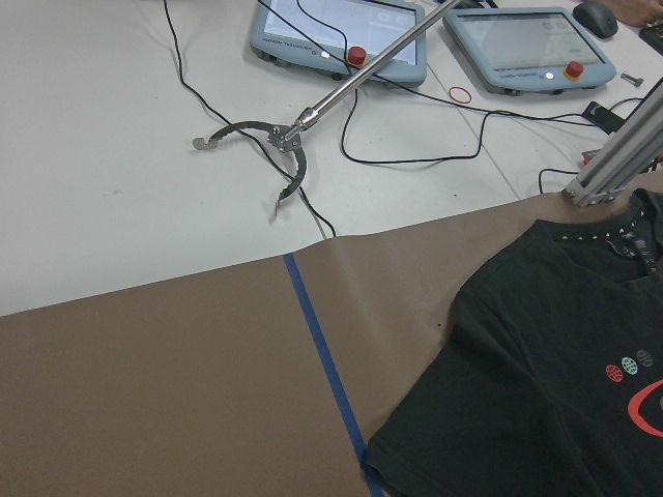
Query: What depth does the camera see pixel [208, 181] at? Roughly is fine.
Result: Roughly 65 centimetres
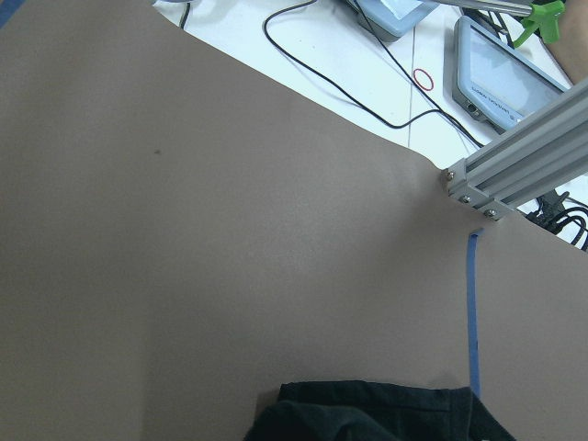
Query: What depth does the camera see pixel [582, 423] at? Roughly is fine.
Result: Roughly 37 centimetres
